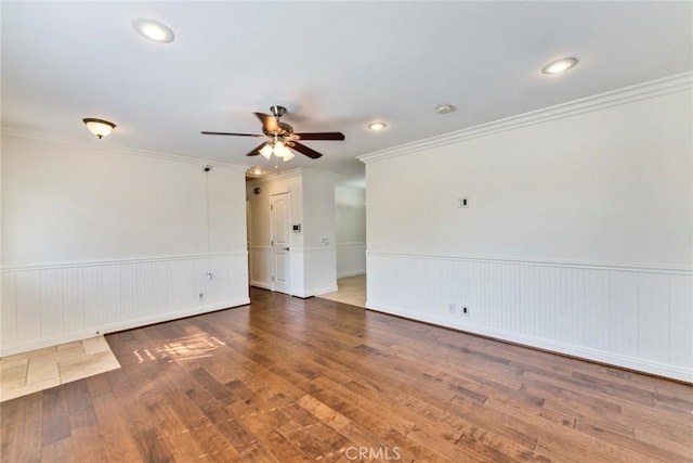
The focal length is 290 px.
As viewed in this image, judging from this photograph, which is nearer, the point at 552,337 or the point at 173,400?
the point at 173,400

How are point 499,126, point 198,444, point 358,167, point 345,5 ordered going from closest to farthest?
1. point 345,5
2. point 198,444
3. point 499,126
4. point 358,167

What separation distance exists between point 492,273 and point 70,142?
5.43 m

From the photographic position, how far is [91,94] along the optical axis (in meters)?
2.51

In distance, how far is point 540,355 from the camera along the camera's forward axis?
3035 mm

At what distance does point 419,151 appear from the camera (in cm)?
412

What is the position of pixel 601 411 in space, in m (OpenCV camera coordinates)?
(1.84, 1.30, 2.11)

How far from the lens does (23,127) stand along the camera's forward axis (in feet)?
10.6

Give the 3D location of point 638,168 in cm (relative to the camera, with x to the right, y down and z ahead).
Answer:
(263, -57, 263)

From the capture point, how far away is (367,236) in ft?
16.0

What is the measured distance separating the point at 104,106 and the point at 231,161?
2.19 meters

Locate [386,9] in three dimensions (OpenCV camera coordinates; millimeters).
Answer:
(216, -1212, 1596)

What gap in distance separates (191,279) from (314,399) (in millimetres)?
3334

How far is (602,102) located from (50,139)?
5997mm

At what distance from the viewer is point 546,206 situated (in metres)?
3.10

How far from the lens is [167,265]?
14.6 feet

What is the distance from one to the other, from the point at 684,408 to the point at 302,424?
2771 mm

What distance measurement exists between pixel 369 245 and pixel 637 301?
3.15 meters

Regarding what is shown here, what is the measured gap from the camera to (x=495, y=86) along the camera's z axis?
97.9 inches

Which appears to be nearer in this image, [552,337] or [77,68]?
[77,68]

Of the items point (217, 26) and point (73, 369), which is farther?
point (73, 369)

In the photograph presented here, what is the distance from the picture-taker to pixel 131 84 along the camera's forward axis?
2.34m

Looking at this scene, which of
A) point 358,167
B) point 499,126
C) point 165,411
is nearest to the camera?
point 165,411
